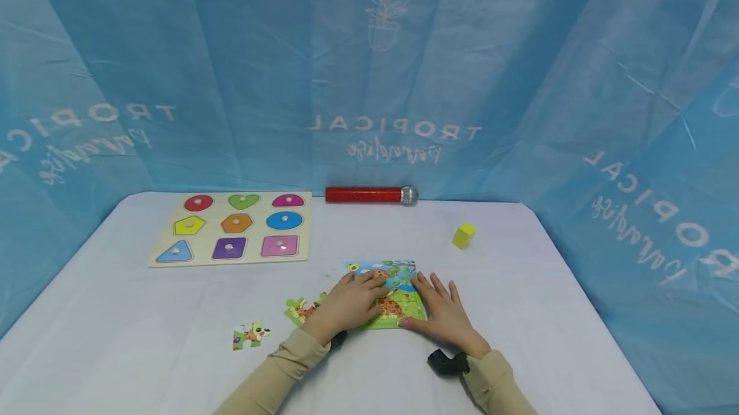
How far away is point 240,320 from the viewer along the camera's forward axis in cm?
50.1

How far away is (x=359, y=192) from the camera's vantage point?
71.9 cm

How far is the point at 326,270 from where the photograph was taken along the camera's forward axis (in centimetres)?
58.6

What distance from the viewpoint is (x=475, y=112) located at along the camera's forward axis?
0.600 m

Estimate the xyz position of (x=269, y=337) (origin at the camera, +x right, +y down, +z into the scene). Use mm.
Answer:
(-164, 237, 489)

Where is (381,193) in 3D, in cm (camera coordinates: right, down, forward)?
(2.9, -3.8, 72.3)

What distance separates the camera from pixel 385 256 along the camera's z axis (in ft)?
2.039

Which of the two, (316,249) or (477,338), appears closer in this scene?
(477,338)

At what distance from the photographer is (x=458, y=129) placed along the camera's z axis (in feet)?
2.023

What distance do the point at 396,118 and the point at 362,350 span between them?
492 millimetres

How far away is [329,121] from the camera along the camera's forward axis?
0.603 metres

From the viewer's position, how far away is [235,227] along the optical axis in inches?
25.14

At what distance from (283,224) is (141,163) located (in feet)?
1.110

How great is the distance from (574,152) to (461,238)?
1.037 feet

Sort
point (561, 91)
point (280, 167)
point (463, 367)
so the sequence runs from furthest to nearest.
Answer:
point (280, 167) → point (561, 91) → point (463, 367)

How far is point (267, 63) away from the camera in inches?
20.04

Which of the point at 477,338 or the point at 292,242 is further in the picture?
the point at 292,242

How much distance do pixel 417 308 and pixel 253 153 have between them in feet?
1.642

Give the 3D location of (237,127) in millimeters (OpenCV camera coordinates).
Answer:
(-272, -184, 611)

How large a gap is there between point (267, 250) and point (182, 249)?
0.522 feet

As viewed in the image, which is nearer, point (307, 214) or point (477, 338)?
point (477, 338)

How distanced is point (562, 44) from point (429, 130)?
0.930 ft

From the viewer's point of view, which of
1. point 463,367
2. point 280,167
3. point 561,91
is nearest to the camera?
point 463,367
